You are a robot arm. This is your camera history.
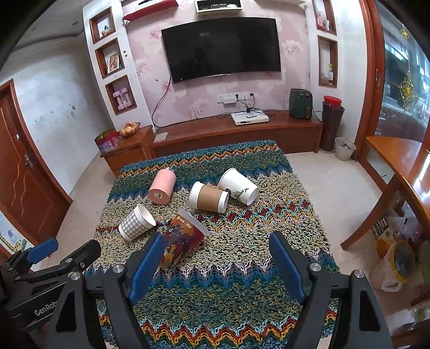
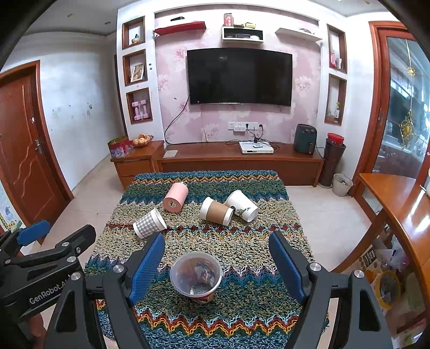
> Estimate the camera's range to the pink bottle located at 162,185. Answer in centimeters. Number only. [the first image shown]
43.7
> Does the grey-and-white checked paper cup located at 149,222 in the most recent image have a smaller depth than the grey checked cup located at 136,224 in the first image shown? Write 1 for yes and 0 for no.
0
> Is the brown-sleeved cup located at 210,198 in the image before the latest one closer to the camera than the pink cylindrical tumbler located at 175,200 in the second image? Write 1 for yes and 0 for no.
1
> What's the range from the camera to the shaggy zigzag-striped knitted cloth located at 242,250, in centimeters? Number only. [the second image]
41.2
